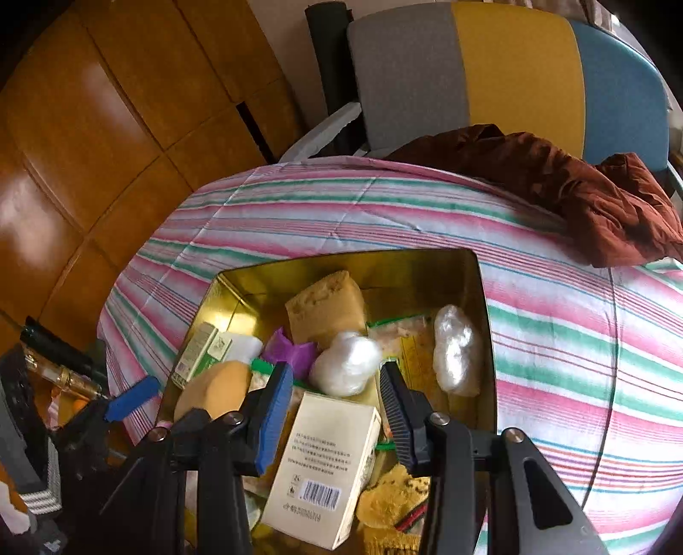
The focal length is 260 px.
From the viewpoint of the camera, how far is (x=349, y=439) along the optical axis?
13.8 centimetres

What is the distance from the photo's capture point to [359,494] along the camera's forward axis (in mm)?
129

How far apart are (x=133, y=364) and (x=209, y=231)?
13.06 inches

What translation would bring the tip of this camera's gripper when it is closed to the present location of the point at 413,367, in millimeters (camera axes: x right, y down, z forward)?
(59, 17, 64)

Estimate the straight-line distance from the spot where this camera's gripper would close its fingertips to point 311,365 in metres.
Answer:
0.088

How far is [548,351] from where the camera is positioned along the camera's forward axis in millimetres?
169

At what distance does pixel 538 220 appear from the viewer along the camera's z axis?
0.795 feet

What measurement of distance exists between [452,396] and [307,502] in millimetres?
124

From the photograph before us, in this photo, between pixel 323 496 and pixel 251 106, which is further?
pixel 251 106

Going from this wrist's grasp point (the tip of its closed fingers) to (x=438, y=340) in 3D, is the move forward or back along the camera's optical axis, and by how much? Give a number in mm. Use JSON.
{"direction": "forward", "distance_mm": 37}

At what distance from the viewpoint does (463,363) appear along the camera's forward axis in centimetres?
15.6

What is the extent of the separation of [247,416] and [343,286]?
166mm

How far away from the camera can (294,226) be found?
0.405 meters

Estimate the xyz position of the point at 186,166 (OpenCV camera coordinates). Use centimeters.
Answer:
(-66.5, -58.8, 92.4)

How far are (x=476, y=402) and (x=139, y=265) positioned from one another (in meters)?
0.876

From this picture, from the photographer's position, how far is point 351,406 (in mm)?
153

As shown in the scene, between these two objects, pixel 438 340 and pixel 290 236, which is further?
pixel 290 236

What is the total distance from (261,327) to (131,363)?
0.336 metres

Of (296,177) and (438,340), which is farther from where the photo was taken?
(296,177)

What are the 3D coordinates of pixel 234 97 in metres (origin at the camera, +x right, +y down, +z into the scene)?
(-0.493, -0.971, 0.923)

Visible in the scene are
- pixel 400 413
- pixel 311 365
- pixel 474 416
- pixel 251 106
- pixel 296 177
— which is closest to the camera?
pixel 400 413

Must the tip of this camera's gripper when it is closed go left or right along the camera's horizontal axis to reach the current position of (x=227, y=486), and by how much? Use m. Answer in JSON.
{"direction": "left", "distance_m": 0.028}

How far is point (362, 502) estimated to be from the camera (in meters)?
0.123

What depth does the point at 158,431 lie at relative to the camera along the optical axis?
66 millimetres

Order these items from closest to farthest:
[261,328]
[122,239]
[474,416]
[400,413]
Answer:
1. [400,413]
2. [474,416]
3. [261,328]
4. [122,239]

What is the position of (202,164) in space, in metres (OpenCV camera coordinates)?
(-0.612, -0.613, 0.973)

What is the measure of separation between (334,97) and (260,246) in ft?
3.504
